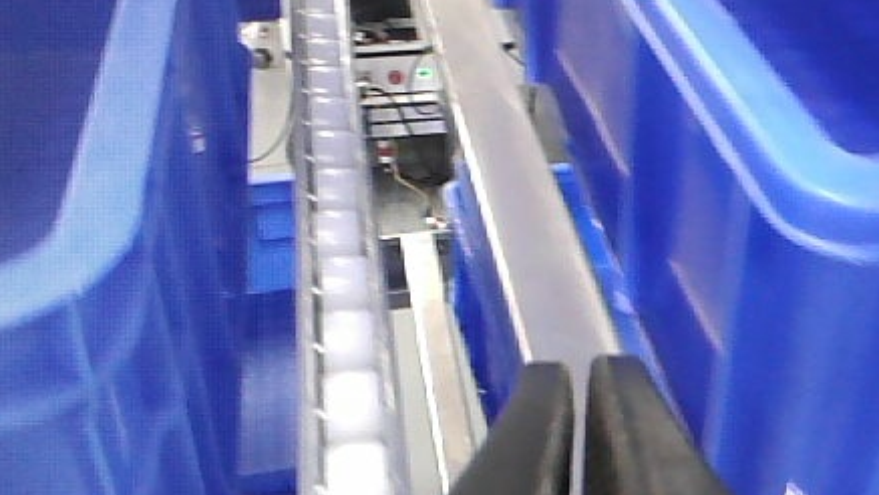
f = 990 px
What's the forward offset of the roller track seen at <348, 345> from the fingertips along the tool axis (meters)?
0.266 meters
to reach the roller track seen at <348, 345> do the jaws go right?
no
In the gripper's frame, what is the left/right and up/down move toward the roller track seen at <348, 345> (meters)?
left by 0.095 meters and down by 0.149 meters
